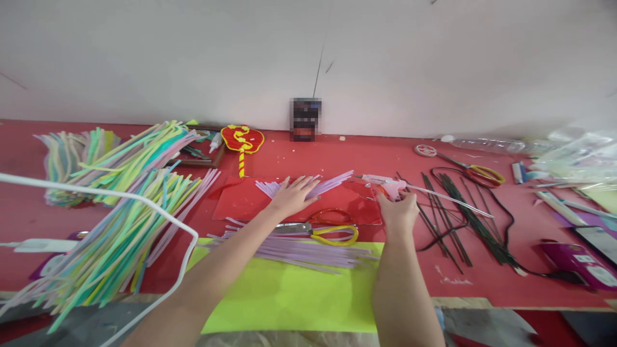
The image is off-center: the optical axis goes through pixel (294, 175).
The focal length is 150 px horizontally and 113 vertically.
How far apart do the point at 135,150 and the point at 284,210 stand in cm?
43.8

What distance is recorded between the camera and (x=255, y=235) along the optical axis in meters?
0.283

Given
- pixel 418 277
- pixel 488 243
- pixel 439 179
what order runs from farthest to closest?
pixel 439 179 → pixel 488 243 → pixel 418 277

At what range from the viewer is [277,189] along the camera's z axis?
40.0cm

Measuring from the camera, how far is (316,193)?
1.273 feet

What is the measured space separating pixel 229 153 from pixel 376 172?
0.469m

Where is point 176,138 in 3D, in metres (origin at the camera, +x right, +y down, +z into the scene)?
(-0.331, -0.139, 0.424)

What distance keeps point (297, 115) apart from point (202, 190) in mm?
391

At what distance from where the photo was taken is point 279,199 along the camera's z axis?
1.102 feet

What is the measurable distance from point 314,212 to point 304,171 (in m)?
0.161

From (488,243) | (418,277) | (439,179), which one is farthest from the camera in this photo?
(439,179)

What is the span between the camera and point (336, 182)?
0.415 m

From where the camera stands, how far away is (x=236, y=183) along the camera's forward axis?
40.9 centimetres

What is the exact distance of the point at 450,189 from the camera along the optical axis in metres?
0.447

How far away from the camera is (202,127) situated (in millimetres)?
543

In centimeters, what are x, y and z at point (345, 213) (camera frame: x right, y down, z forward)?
(12.4, 12.0, 36.3)

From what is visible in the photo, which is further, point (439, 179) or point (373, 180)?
point (439, 179)

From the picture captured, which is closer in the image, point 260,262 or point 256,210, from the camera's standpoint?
point 260,262

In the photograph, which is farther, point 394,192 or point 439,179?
point 439,179

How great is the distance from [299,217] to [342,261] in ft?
0.455

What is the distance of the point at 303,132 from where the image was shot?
53.3 cm

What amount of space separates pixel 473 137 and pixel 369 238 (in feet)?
2.089

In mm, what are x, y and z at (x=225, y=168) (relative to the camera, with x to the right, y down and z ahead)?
(-203, -28, 448)
